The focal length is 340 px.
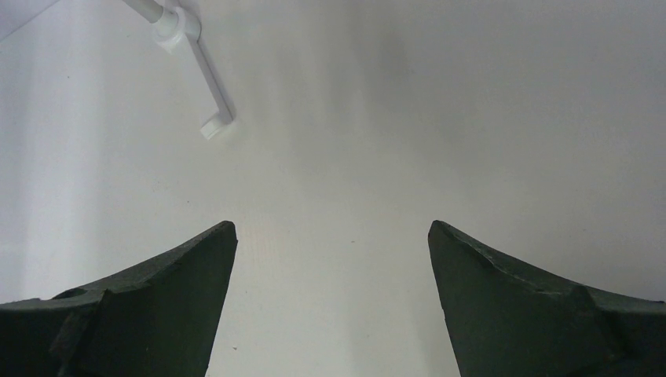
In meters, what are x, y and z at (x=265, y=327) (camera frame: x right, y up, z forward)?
(-0.065, -0.129, 0.314)

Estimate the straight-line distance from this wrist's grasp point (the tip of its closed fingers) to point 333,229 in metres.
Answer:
0.162

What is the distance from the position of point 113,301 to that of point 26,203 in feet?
2.018

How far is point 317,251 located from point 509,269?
232 millimetres

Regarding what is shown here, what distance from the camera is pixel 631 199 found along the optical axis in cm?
23.3

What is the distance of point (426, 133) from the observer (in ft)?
0.975

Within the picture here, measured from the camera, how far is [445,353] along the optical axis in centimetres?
25.5

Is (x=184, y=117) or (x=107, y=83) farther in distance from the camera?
(x=107, y=83)

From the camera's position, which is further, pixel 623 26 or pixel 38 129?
pixel 38 129

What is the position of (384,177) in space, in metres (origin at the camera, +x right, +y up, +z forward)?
(0.043, 0.010, 0.302)

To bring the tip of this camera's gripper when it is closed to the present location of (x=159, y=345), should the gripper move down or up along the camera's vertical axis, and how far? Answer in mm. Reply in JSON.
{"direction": "down", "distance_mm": 22}

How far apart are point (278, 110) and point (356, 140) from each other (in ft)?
0.324

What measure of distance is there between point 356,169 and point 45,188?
48.8 cm

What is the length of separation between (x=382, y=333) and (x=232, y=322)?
0.485 feet

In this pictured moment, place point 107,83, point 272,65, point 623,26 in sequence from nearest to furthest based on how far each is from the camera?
1. point 623,26
2. point 272,65
3. point 107,83

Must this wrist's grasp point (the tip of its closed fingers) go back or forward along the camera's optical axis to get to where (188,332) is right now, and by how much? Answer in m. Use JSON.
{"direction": "back", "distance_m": 0.049}

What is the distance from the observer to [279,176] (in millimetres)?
344

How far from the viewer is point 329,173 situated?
1.062ft

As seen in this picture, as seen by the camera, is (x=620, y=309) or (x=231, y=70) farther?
(x=231, y=70)

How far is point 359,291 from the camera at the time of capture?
0.947ft

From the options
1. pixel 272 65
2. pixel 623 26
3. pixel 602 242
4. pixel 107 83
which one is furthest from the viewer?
pixel 107 83

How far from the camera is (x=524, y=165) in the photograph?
0.861ft

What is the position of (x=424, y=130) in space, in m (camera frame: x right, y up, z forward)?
(0.078, 0.051, 0.298)

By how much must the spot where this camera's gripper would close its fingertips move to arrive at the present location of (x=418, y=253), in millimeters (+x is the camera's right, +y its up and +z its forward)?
(69, -36, 129)

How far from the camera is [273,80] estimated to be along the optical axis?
37.4cm

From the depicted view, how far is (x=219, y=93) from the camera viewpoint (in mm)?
391

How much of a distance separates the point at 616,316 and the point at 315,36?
37.2cm
